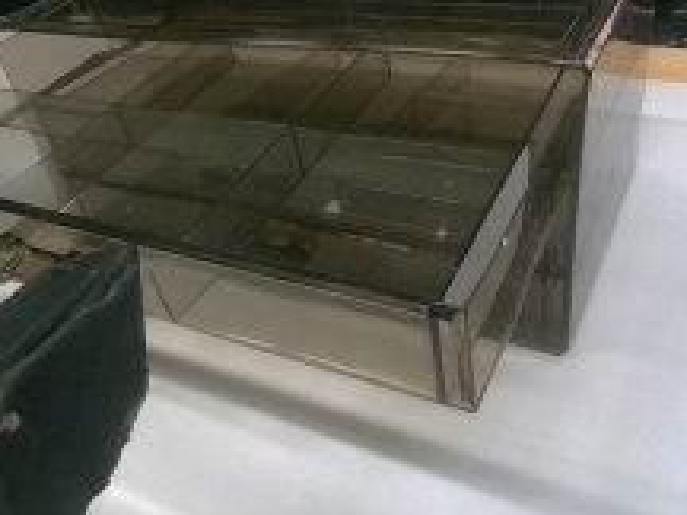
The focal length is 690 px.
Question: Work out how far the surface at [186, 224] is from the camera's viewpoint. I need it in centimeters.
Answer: about 29 cm

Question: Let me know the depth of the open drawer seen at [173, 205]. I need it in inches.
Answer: about 11 in

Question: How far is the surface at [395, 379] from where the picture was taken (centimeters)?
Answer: about 15 cm

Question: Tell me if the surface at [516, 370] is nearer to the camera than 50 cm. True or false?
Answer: true

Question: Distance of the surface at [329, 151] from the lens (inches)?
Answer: about 9 in

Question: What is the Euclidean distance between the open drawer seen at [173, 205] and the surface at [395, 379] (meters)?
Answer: about 0.17 m

